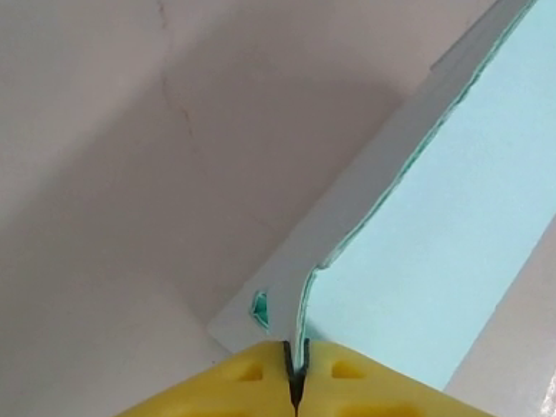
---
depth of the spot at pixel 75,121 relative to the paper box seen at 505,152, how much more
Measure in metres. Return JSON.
{"answer_m": 0.117}
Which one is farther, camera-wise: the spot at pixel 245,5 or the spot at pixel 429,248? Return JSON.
{"answer": "spot at pixel 245,5"}
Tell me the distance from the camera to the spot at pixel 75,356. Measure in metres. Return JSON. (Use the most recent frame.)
{"answer_m": 0.213}
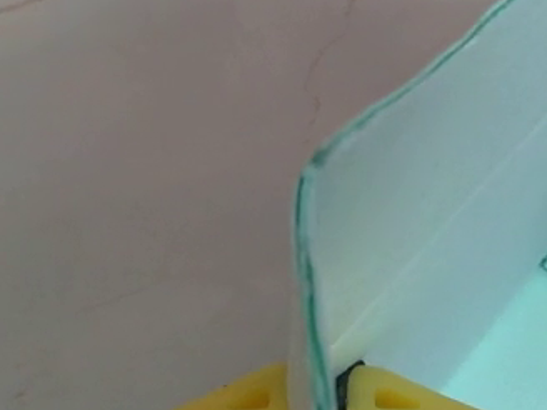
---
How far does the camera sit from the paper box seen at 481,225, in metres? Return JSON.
{"answer_m": 0.128}
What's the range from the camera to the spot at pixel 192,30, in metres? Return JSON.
{"answer_m": 0.257}
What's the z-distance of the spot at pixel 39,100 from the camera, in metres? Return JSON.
{"answer_m": 0.229}
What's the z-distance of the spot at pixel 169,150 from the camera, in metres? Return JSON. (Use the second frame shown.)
{"answer_m": 0.233}
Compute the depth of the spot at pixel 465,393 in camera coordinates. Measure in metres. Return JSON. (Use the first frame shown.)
{"answer_m": 0.227}
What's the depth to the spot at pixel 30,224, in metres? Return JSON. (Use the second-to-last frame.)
{"answer_m": 0.229}
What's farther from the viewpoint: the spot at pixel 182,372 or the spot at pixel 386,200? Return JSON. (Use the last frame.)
{"answer": "spot at pixel 182,372"}
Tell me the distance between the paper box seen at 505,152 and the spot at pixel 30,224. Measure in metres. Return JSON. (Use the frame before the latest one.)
{"answer_m": 0.183}
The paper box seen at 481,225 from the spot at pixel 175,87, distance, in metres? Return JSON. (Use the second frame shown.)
{"answer_m": 0.148}
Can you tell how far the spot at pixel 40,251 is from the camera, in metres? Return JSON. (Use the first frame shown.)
{"answer_m": 0.225}
